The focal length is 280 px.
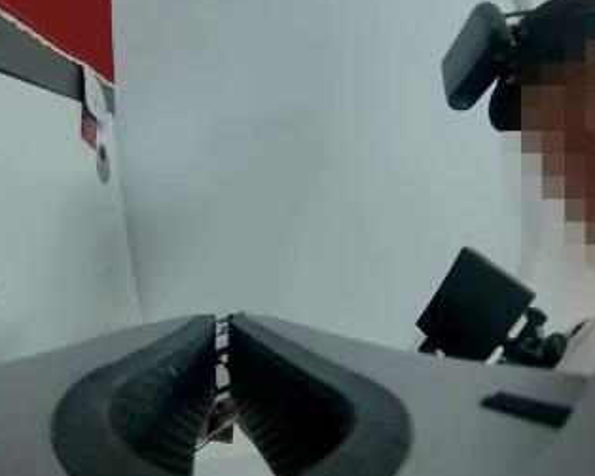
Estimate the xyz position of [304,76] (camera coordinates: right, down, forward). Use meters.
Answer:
(0.023, -0.283, 0.461)

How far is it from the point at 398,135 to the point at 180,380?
1.898ft

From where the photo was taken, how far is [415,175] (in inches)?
23.23

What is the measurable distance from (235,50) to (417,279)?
0.623 meters

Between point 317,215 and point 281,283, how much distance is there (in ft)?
0.499

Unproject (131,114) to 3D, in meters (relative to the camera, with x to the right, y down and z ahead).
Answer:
(-0.280, -0.207, 0.400)

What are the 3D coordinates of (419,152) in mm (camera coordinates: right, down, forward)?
(258, -166, 577)

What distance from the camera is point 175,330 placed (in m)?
0.093

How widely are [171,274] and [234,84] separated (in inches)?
14.66

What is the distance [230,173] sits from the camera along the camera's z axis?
18.89 inches

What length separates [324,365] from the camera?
8.0 centimetres

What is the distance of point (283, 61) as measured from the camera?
44.2cm

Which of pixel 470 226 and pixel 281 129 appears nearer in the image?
pixel 281 129

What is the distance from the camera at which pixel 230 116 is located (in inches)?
17.63

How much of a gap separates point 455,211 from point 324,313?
1.222 feet

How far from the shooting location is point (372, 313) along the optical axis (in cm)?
67.4

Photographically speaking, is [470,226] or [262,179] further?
[470,226]

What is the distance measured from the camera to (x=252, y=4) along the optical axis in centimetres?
39.4

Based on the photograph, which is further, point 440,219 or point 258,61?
point 440,219

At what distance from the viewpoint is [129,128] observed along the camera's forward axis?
406 millimetres

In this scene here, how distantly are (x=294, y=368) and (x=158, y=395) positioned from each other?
0.039m
